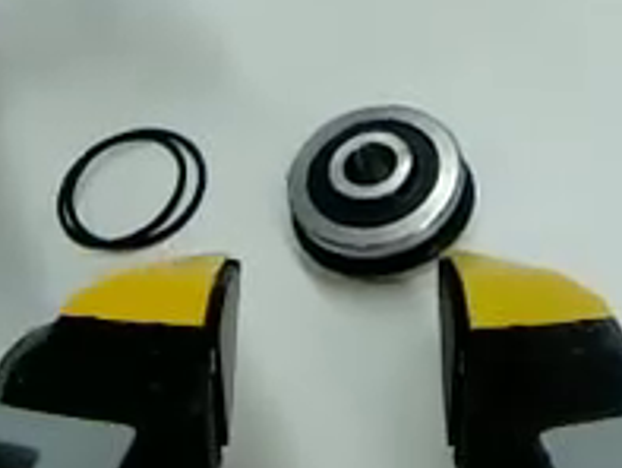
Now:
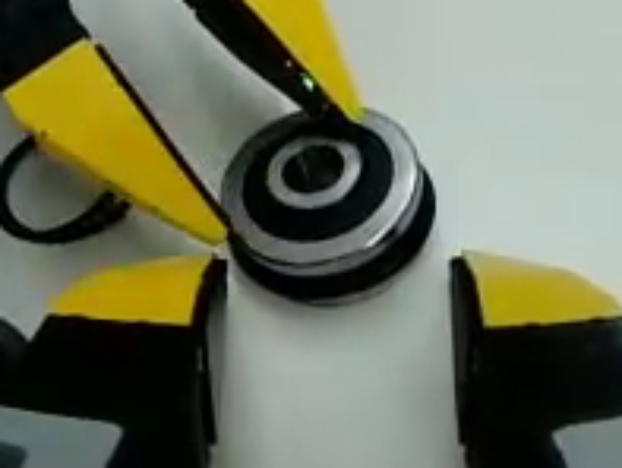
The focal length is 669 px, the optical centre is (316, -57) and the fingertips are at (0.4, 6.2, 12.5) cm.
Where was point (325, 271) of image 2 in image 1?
[382, 253]
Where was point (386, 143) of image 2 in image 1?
[432, 140]
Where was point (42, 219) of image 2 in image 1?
[111, 228]
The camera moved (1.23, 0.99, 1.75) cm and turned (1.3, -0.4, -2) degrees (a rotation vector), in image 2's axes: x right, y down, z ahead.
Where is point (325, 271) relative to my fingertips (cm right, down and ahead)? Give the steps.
In image 1: (382, 253)
Lens distortion: too large to triangulate
Depth by eye ≈ 11.6 cm
Right of the camera ≈ 0.2 cm
Down from the camera ≈ 6.2 cm
Offset = (right, down, depth) − fingertips = (0.2, 6.2, 11.6) − (0.4, 6.2, 12.5) = (-0.2, 0.0, -0.9) cm
If I closed now, would that point be between the fingertips? yes
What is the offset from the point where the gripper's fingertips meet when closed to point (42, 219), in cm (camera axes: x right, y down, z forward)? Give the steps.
In image 1: (111, 228)
Lens distortion: too large to triangulate
Depth by eye ≈ 15.5 cm
Right of the camera ≈ -7.2 cm
Down from the camera ≈ 7.3 cm
Offset = (right, down, depth) − fingertips = (-7.2, 7.3, 15.5) − (0.4, 6.2, 12.5) = (-7.6, 1.1, 3.0) cm
If I closed now, would that point be between the fingertips? no
